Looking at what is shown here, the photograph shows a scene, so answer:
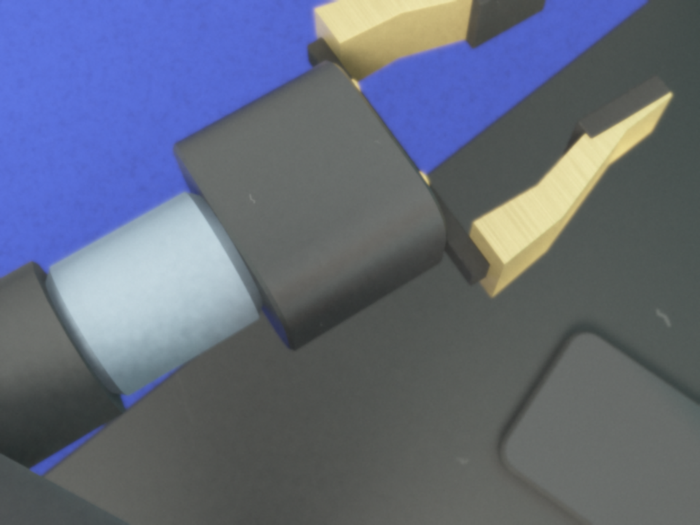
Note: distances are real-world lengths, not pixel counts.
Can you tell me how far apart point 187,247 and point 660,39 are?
339 millimetres

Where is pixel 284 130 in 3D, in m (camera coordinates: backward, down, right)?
(-0.248, -0.035, -0.017)

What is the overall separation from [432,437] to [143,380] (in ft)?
0.674

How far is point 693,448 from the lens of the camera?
0.418m

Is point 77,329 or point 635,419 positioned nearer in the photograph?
point 77,329

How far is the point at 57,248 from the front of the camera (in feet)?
3.961

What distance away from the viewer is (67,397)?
0.753ft

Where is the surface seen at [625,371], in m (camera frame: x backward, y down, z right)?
(-0.426, 0.050, 0.127)

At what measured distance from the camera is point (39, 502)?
0.183 meters

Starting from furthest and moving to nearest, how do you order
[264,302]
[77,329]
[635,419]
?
1. [635,419]
2. [264,302]
3. [77,329]

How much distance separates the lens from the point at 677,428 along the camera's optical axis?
0.420 metres

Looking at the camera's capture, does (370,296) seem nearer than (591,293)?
Yes

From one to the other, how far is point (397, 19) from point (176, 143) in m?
0.076

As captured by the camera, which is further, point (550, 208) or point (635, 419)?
point (635, 419)

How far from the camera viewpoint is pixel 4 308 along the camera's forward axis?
0.230 meters

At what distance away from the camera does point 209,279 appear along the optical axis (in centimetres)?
23.8

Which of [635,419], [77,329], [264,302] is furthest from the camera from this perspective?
[635,419]

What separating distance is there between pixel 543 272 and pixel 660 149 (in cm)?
9.1

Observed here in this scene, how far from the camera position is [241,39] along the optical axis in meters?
1.303

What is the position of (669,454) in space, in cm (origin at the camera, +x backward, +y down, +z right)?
(-41.7, 8.7, 14.4)

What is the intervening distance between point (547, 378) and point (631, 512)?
0.224ft

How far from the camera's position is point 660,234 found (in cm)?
45.4

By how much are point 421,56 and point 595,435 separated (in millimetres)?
966
